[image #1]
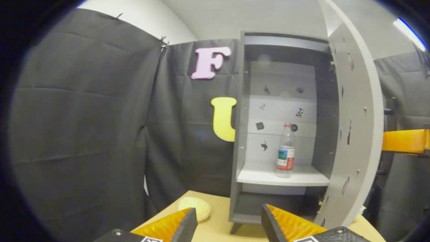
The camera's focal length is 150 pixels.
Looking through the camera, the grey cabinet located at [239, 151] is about 52.0 centimeters away.
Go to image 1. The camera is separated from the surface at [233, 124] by 92.9 centimeters.
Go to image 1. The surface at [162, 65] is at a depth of 112.2 centimeters.
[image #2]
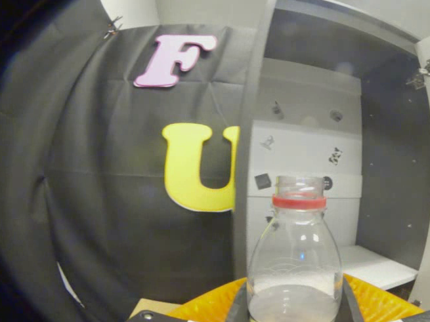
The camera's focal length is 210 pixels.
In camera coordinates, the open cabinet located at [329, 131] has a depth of 53.3 centimeters.
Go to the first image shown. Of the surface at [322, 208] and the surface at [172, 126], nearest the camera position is the surface at [322, 208].
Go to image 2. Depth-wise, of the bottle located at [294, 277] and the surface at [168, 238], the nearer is the bottle located at [294, 277].
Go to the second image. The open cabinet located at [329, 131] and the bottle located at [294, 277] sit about 55.9 centimeters from each other.
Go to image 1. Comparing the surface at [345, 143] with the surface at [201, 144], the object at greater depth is the surface at [201, 144].
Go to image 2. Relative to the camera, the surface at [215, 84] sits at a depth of 76.5 centimeters.
